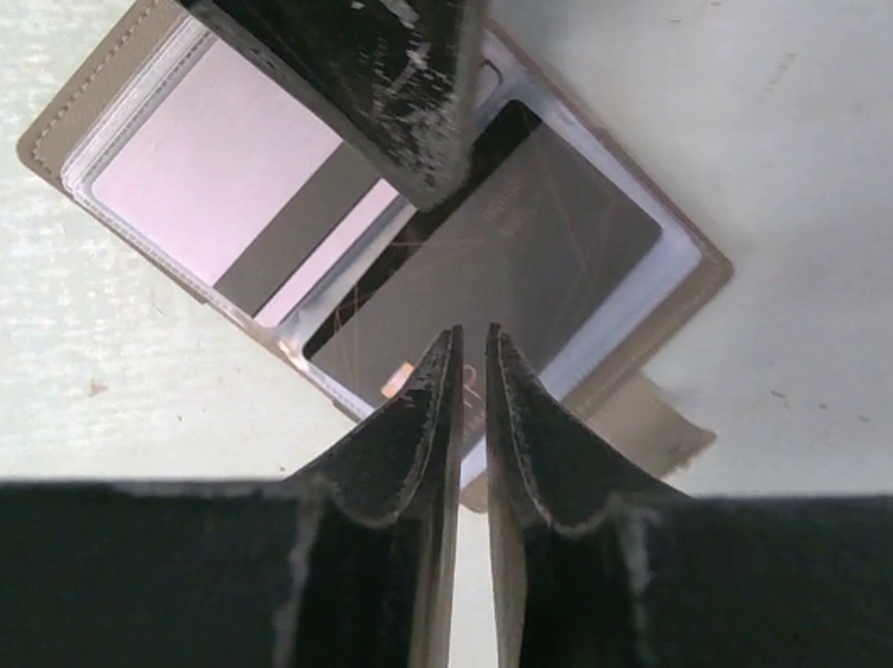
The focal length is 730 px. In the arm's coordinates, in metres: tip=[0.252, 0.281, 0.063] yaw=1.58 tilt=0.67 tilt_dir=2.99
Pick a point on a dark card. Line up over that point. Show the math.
Dark card: at (517, 258)
Where the gripper would land: (454, 294)
Gap right in the picture ≈ 0.016 m
Gap up in the picture ≈ 0.009 m
Picture right, in the arm's axes = (cos(yaw), sin(yaw)) = (cos(1.58), sin(1.58)) = (-0.009, 1.000)
Picture up, in the arm's axes = (-sin(yaw), cos(yaw)) = (-1.000, -0.009)
Move = gap right · picture right + gap up · picture up = 0.016 · (-0.009, 1.000) + 0.009 · (-1.000, -0.009) = (-0.009, 0.016) m
Target = tip + move = (0.252, 0.281) + (-0.009, 0.016) = (0.243, 0.297) m
Length of the move = √((-0.009)² + 0.016²) = 0.018 m
Lined up to begin with (within 0.02 m)? 0.018 < 0.02, so yes
